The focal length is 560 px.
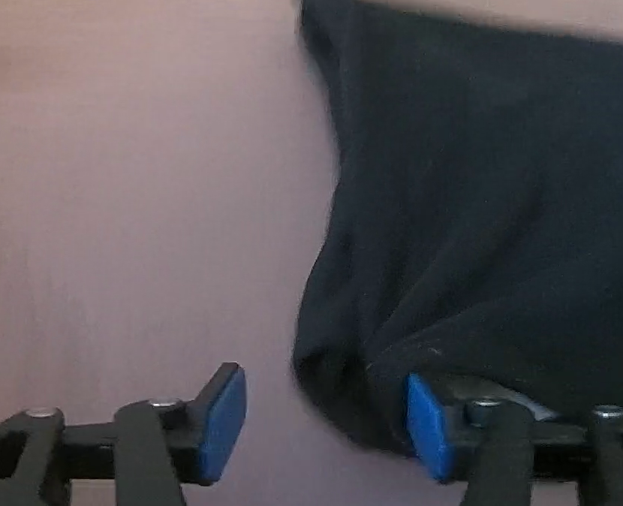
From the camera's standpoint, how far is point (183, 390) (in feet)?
0.686

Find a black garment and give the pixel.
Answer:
[573,201]

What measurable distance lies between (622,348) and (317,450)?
13.2 centimetres

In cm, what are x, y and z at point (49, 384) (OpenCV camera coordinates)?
(-10.6, 5.2, 20.3)

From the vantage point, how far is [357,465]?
0.199 meters

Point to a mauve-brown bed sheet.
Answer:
[85, 201]

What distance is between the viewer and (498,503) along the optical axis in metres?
0.071

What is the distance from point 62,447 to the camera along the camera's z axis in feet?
0.295

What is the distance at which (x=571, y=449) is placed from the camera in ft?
0.291

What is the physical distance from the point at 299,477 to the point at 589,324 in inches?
5.12

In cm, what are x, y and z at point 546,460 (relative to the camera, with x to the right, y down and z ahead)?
(4.3, 3.8, 9.1)

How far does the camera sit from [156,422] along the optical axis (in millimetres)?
101

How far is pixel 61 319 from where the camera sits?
0.221 meters

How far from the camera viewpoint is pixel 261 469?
19.6 centimetres
